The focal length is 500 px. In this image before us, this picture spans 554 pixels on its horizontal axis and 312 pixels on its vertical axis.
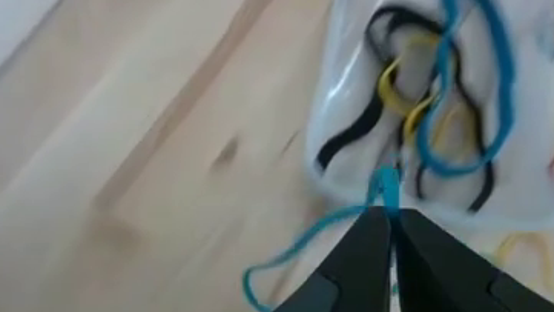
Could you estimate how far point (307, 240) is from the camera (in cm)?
30.2

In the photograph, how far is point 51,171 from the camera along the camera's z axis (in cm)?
30.8

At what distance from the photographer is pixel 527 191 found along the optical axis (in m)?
0.32

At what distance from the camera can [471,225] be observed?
1.010 ft

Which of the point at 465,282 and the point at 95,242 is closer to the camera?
the point at 465,282

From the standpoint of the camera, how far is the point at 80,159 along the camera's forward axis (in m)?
0.31

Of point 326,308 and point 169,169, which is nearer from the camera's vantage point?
point 326,308

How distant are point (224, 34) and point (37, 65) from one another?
11.4 cm

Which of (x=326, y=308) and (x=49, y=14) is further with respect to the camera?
(x=49, y=14)

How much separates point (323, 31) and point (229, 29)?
0.205ft

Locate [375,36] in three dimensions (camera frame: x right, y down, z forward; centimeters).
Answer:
(6.6, -8.0, 32.6)

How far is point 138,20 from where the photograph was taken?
13.15 inches

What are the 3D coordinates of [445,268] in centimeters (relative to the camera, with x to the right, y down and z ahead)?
(2.6, 1.7, 7.3)

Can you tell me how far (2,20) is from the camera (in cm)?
33.0

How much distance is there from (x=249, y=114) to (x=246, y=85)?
0.02 meters

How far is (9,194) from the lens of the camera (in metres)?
0.30

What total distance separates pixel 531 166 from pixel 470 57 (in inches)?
3.43

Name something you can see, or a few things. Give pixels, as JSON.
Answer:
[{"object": "blue band", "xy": [306, 254]}]
